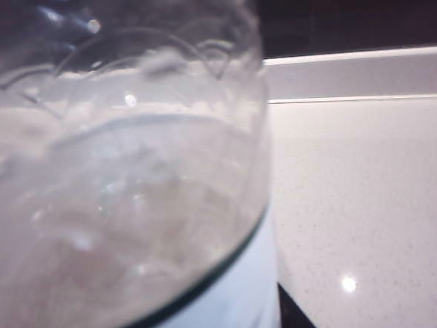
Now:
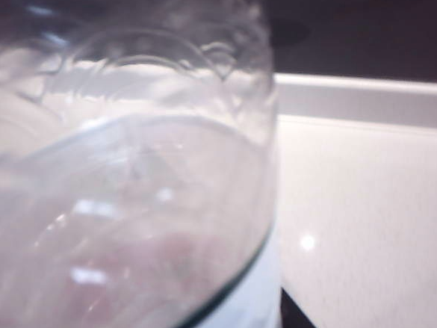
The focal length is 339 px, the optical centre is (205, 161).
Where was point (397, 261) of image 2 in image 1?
[386, 194]
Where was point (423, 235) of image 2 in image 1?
[417, 174]
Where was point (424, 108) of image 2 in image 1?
[420, 77]
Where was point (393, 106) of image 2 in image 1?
[388, 79]
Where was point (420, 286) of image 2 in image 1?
[409, 212]
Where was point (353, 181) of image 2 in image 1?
[346, 141]
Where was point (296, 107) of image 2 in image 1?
[293, 91]
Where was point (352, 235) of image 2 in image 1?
[340, 179]
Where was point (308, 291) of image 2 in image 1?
[289, 220]
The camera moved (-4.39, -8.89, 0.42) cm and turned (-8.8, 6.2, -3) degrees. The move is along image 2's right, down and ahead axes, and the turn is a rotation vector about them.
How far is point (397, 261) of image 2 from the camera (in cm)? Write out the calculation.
In image 1: (386, 194)
Lens distortion: small
Corrected for the turn = (386, 194) rotated by (8.8, -6.2, 3) degrees = (340, 149)
Disparity in y = 149 - 261 = -112 px
Pixels from centre = 149 - 161 = -12 px
Depth = (focal length * move down - pixels from centre * move ahead) / disparity = (339 * (-8.89) - (-12) * 0.42) / (-112) = (-3013.71 - (-5.04)) / (-112) = -3008.67 / (-112) = 26.9 cm
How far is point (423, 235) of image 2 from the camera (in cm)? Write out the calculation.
In image 1: (417, 174)
Lens distortion: small
Corrected for the turn = (417, 174) rotated by (8.8, -6.2, 3) degrees = (370, 132)
Disparity in y = 132 - 235 = -103 px
Pixels from centre = 132 - 161 = -29 px
Depth = (focal length * move down - pixels from centre * move ahead) / disparity = (339 * (-8.89) - (-29) * 0.42) / (-103) = (-3013.71 - (-12.18)) / (-103) = -3001.53 / (-103) = 29.1 cm
